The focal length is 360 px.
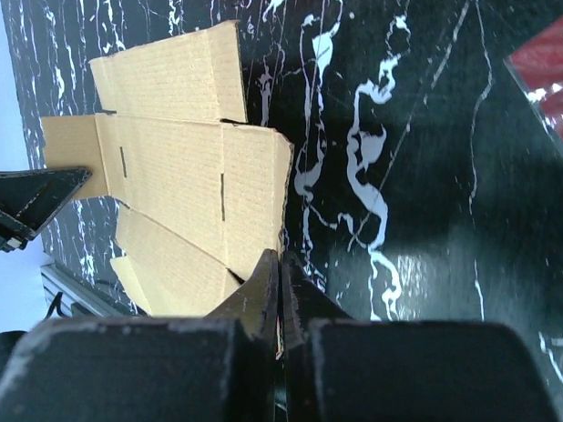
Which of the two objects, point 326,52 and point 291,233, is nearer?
point 326,52

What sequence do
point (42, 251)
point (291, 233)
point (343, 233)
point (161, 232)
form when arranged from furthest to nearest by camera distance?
point (42, 251) > point (161, 232) > point (291, 233) > point (343, 233)

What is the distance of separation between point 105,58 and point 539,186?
0.32 meters

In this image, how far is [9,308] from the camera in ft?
2.33

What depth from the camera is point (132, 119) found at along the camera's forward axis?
292mm

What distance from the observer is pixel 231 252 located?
0.21m

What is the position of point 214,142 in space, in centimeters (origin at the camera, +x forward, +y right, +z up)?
(20.4, -3.8, 3.9)

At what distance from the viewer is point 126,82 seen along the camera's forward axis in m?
0.28

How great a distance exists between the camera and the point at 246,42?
9.32 inches

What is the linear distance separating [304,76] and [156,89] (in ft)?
0.35

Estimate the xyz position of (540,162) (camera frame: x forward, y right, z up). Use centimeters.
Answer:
(13.8, 10.2, 1.9)

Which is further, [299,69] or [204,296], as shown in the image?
[204,296]

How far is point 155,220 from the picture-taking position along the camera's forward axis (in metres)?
0.30

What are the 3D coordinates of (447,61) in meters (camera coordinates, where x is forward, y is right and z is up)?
(0.155, 0.073, 0.066)

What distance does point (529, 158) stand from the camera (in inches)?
5.53

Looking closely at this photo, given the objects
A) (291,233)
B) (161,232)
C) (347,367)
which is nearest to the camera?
(347,367)

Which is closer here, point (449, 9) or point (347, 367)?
point (347, 367)

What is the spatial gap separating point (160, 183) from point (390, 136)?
0.584 feet

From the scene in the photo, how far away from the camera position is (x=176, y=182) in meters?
0.26

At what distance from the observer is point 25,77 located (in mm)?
587

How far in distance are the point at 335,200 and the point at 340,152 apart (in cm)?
2.8

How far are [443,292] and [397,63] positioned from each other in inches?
4.49
